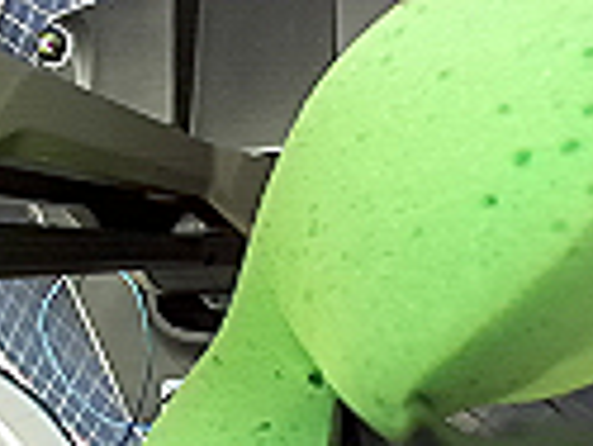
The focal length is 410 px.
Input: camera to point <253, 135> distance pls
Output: Close to 468 millimeters.
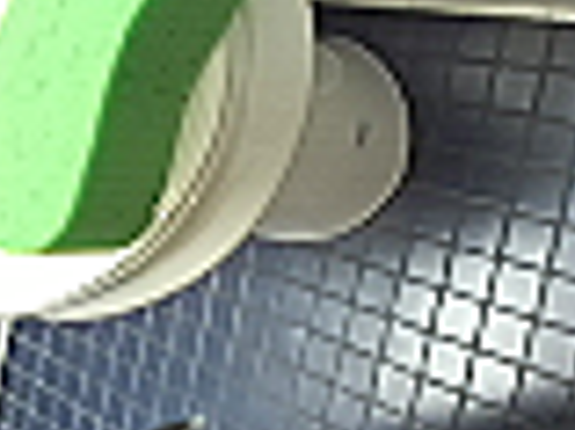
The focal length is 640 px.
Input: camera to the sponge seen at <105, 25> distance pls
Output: Close to 302 millimeters.
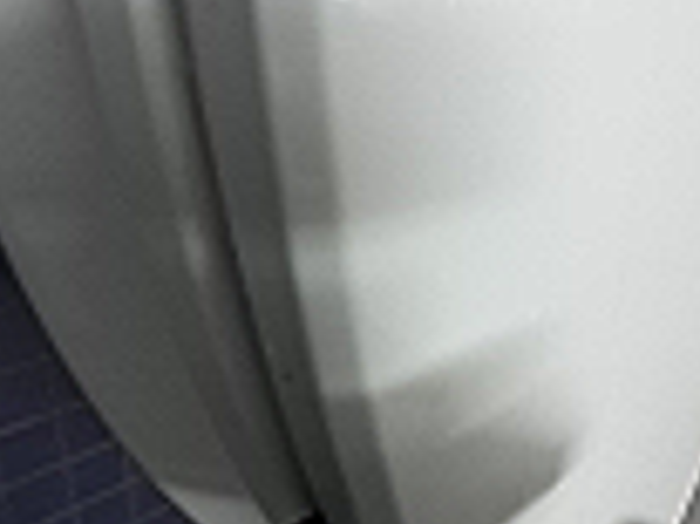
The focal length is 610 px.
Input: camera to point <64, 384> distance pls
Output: Close to 569 millimeters.
